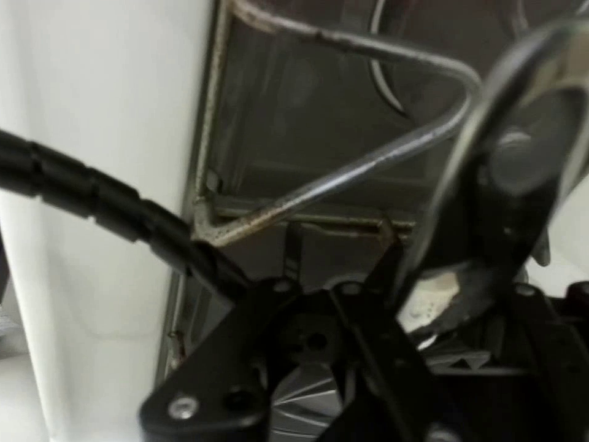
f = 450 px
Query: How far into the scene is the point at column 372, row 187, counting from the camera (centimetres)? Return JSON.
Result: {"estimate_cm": 23.3}
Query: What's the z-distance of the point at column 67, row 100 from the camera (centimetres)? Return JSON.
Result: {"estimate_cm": 16.7}
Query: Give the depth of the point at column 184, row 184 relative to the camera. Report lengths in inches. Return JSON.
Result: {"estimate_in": 8.0}
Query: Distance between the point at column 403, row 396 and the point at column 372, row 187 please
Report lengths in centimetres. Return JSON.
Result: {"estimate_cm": 16.5}
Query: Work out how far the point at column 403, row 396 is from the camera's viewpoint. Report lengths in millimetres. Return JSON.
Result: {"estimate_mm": 77}
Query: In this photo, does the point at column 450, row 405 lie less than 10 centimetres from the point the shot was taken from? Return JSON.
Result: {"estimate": true}
